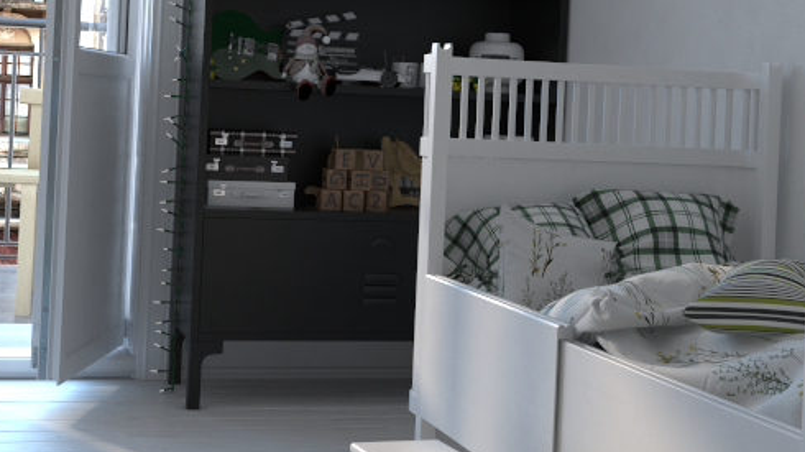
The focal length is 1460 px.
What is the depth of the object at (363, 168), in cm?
373.5
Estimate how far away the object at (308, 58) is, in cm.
345.3
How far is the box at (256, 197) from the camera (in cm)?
360.5
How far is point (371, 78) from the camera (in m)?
3.58
